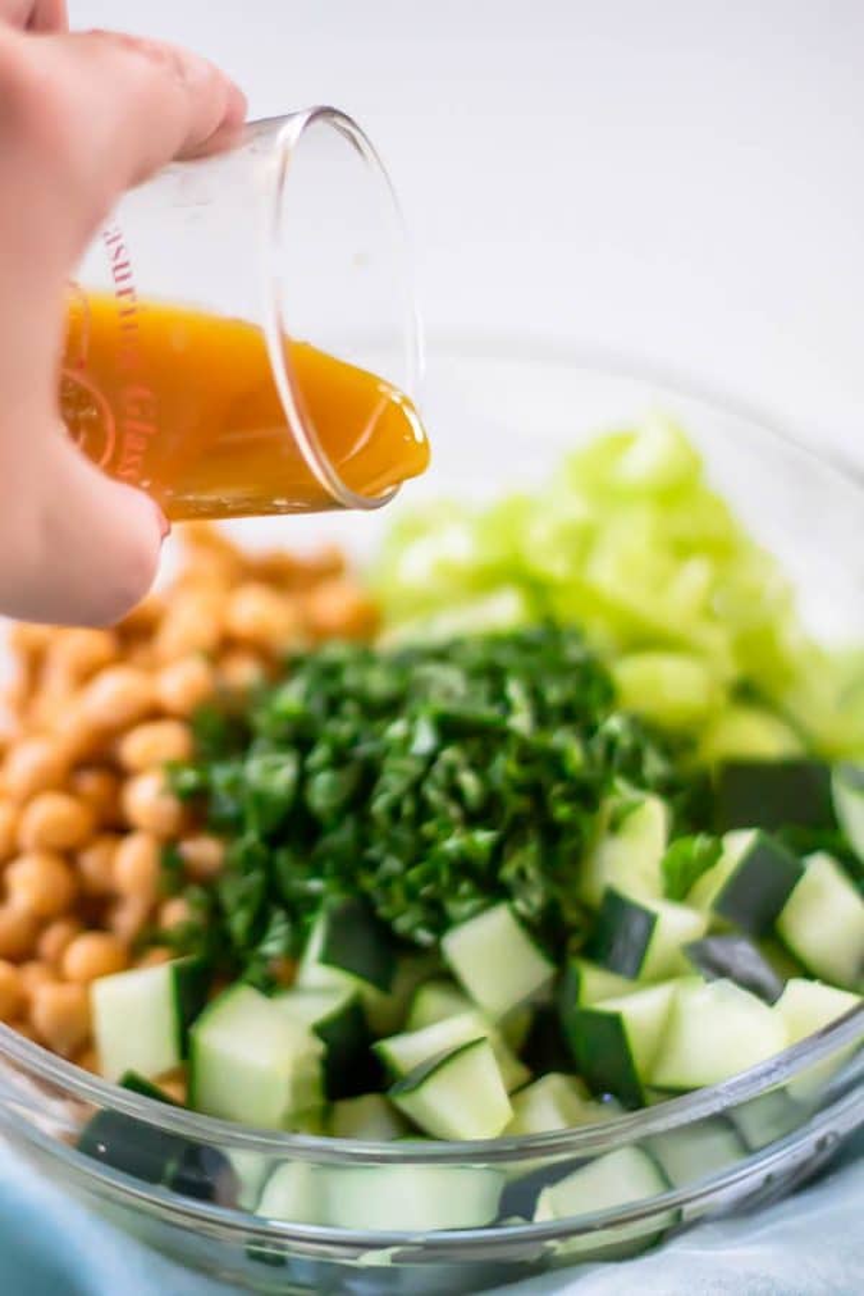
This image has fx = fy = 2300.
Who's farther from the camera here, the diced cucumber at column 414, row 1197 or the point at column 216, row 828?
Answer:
the point at column 216, row 828
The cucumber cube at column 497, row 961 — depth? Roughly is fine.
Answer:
approximately 38 centimetres
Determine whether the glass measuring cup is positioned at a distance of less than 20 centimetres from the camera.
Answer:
no
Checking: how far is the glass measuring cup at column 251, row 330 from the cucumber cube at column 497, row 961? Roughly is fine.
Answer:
approximately 12 centimetres
